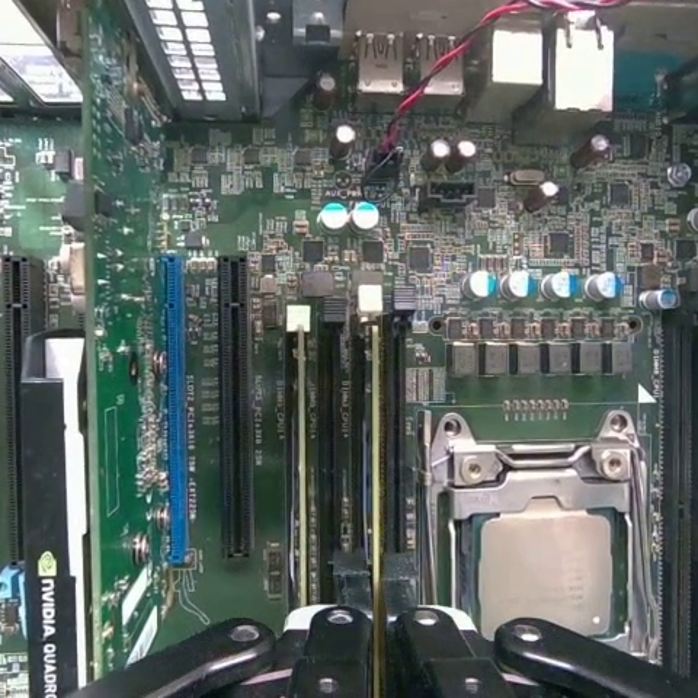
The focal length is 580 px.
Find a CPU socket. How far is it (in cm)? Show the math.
Position in the image: (544, 546)
Opposite edges: (423, 536), (648, 534)
Span in the image = √((648 − 423)² + (536 − 534)²) = 225 px
Real span ≈ 7.5 cm
Distance from the camera = focal length × real span ÷ span in the image = 580 × 7.5 ÷ 225 = 19.3 cm
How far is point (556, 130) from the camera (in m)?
0.17
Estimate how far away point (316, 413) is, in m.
0.18
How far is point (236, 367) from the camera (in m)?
0.17
